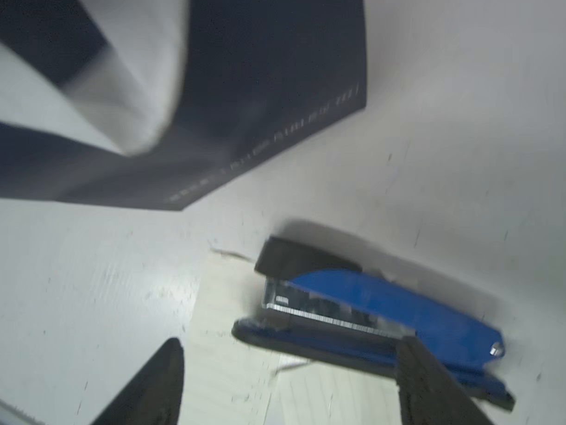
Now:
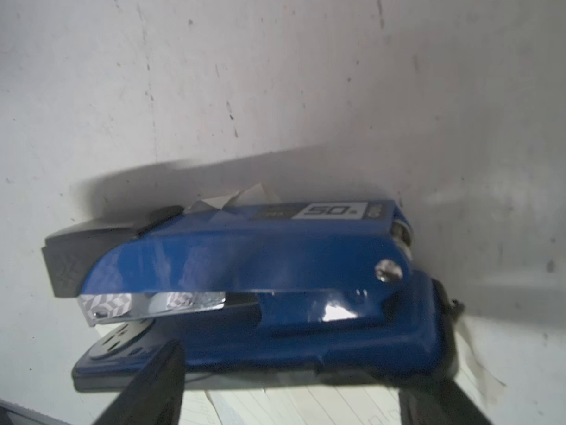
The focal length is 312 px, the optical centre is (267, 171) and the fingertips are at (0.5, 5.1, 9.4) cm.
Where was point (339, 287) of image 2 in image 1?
[468, 347]
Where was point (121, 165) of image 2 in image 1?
[330, 223]
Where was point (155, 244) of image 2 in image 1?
[369, 280]
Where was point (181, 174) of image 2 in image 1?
[367, 249]
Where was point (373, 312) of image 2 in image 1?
[478, 367]
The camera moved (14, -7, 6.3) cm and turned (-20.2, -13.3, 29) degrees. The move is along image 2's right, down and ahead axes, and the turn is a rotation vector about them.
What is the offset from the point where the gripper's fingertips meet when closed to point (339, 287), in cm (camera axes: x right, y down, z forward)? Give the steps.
In image 1: (468, 347)
Lens distortion: small
Corrected for the turn = (468, 347) rotated by (20.2, 13.3, -29) degrees = (612, 99)
Shift in x = 612 - 339 = 273 px
Pixels from centre = 612 - 267 = 345 px
Depth = (focal length · move right - pixels from centre · move ahead) / shift = (312 · 14 - 345 · 6.3) / 273 = (4368 - 2173.5) / 273 = 2194.5 / 273 = 8.0 cm
Right of the camera ≈ 1.9 cm
Down from the camera ≈ 2.8 cm
From the fingertips = (right, down, depth) - fingertips = (1.9, 2.8, 8.0) - (0.5, 5.1, 9.4) = (1.4, -2.3, -1.4) cm
If I closed now, would that point be between the fingertips? no
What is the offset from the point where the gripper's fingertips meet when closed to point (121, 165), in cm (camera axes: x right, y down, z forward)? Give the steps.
In image 1: (330, 223)
Lens distortion: small
Corrected for the turn = (330, 223) rotated by (20.2, 13.3, -29) degrees = (401, 55)
Shift in x = 401 - 121 = 280 px
Pixels from centre = 401 - 267 = 134 px
Depth = (focal length · move right - pixels from centre · move ahead) / shift = (312 · 14 - 134 · 6.3) / 280 = (4368 - 844.2) / 280 = 3523.8 / 280 = 12.6 cm
Right of the camera = (x - centre x) · depth / focal length = (121 - 267) · 12.6 / 312 = -5.9 cm
Down from the camera = (y - centre y) · depth / focal length = (165 - 171) · 12.6 / 312 = -0.2 cm
From the fingertips = (right, down, depth) - fingertips = (-5.9, -0.2, 12.6) - (0.5, 5.1, 9.4) = (-6.4, -5.3, 3.2) cm
If I closed now, would that point be between the fingertips? no
